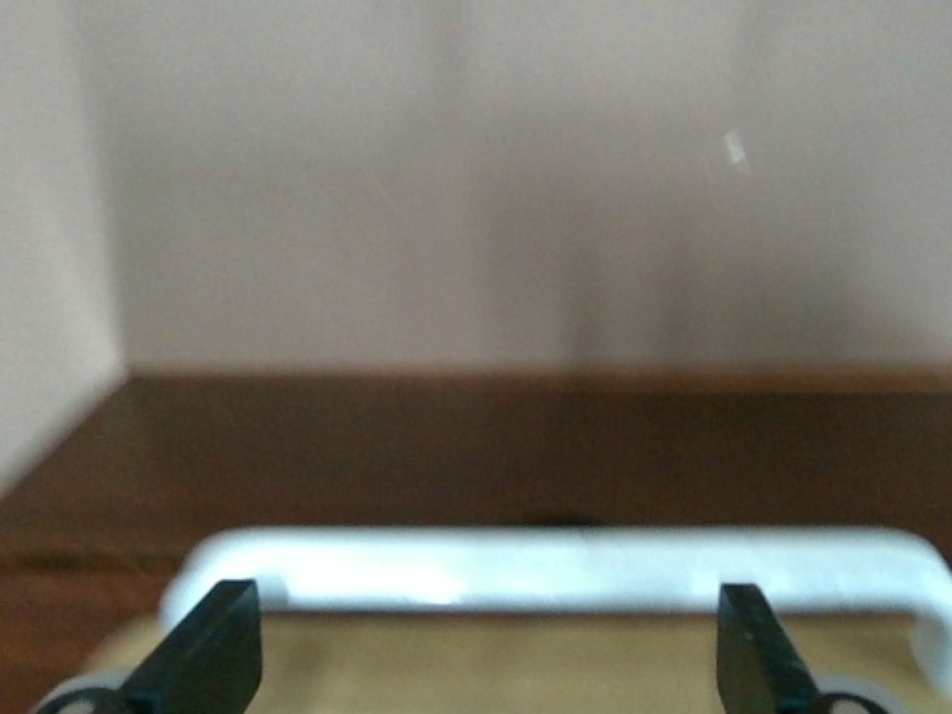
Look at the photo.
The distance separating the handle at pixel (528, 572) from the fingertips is 0.015 m.
